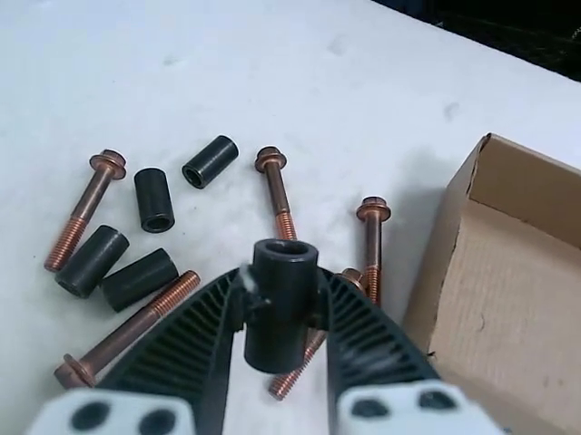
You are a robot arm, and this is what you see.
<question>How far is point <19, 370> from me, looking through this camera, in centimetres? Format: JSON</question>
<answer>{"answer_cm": 18.4}</answer>
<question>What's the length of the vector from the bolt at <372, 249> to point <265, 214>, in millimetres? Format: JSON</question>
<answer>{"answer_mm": 69}</answer>
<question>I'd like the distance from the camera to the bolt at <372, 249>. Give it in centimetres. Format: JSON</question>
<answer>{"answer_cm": 24.0}</answer>
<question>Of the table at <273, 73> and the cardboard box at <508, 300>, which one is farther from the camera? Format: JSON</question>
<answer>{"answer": "table"}</answer>
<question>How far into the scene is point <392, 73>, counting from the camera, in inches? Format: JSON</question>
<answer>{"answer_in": 14.2}</answer>
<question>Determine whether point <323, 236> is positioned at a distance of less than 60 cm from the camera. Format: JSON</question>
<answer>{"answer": true}</answer>
